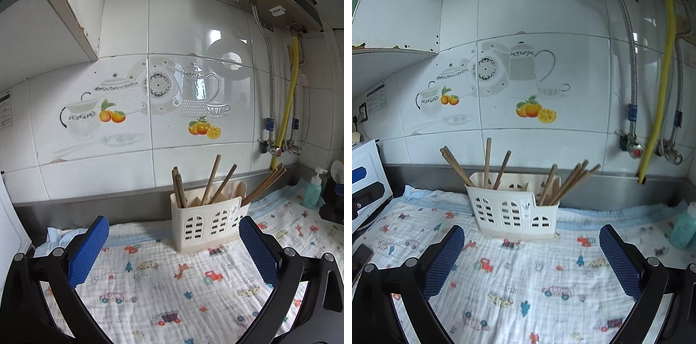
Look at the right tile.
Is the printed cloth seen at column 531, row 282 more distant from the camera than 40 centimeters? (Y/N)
N

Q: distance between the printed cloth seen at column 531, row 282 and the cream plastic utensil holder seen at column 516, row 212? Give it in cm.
About 14.6 centimeters

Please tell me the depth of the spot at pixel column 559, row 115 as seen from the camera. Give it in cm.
About 39.5 centimeters

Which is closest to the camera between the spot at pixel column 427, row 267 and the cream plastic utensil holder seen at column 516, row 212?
The spot at pixel column 427, row 267

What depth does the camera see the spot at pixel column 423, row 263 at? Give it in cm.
About 6.6 centimeters

